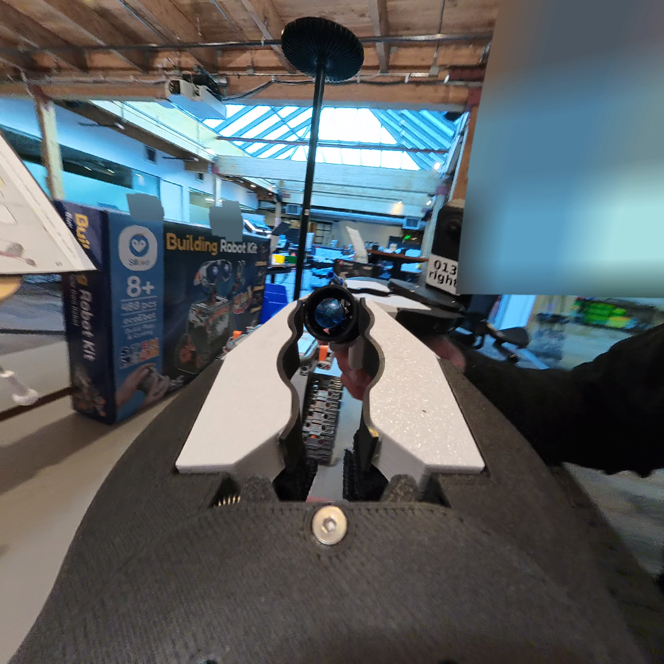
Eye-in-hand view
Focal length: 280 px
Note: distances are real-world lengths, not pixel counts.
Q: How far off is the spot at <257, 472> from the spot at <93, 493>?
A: A straight line from the spot at <93, 493> to the spot at <257, 472> would be 0.260 metres long.
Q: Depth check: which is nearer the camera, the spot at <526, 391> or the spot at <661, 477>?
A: Between the spot at <526, 391> and the spot at <661, 477>, the one that comes first in depth is the spot at <526, 391>.
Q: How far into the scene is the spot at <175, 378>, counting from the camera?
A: The spot at <175, 378> has a depth from the camera of 0.377 metres.
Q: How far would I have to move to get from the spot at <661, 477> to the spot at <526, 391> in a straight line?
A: Straight-line distance, the spot at <661, 477> to the spot at <526, 391>: 2.167 metres.
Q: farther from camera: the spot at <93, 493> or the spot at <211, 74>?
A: Of the spot at <93, 493> and the spot at <211, 74>, the more remote from the camera is the spot at <211, 74>.
